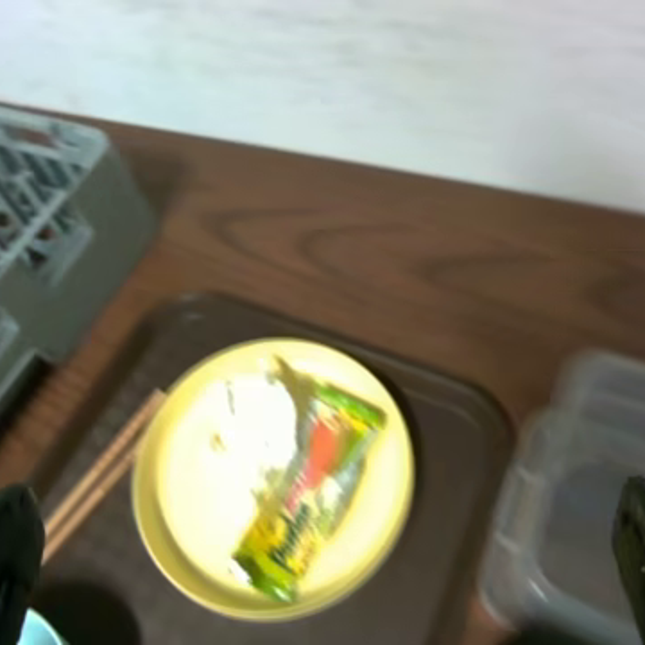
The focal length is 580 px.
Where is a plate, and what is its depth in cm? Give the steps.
Pixel: (196, 504)
Edge pixels: (199, 602), (349, 357)
Apparent span = sqrt((349 - 199)**2 + (602 - 357)**2) = 287 px
True span ~ 18.5 cm
Depth = focal length * true span / apparent span = 580 * 18.5 / 287 = 37.4 cm
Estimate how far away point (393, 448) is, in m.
0.386
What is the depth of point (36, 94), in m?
0.647
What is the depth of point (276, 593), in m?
0.350
